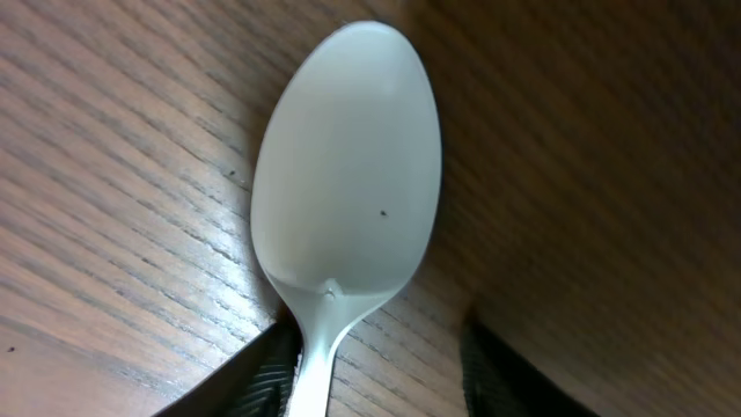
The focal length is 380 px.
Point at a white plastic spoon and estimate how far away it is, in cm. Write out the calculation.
Pixel: (345, 191)
Edge pixels: (252, 209), (431, 230)
Apparent span = √((431 − 252)² + (230 − 209)²) = 180 px
Real span ≈ 3.9 cm
Depth = focal length × real span ÷ apparent span = 380 × 3.9 ÷ 180 = 8.2 cm
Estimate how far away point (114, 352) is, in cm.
9.9
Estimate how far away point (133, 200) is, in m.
0.082
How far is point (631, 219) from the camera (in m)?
0.083
